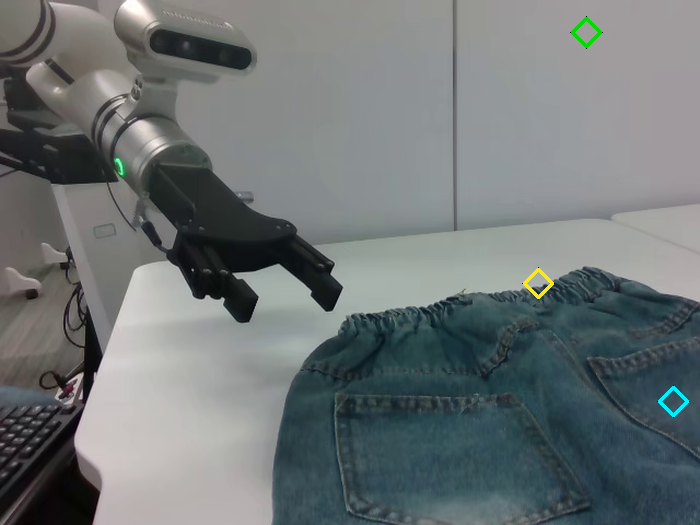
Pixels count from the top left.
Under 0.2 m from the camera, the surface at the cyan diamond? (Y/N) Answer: N
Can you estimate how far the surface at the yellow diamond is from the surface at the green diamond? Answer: 0.333 m
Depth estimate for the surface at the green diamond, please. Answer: 0.770 m
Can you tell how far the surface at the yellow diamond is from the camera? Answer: 0.627 m
